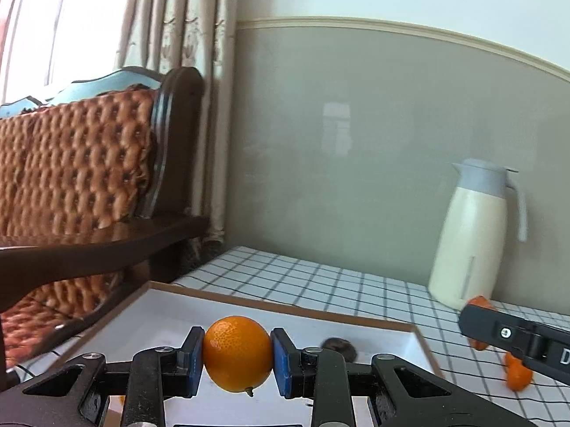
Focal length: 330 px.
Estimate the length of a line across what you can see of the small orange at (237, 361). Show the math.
Real size ≈ 3.3 cm
Edges: (237, 316), (237, 392)
Size in the image = 392 - 316 = 76 px
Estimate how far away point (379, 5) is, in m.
0.541
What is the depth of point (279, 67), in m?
0.665
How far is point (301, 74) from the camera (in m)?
0.651
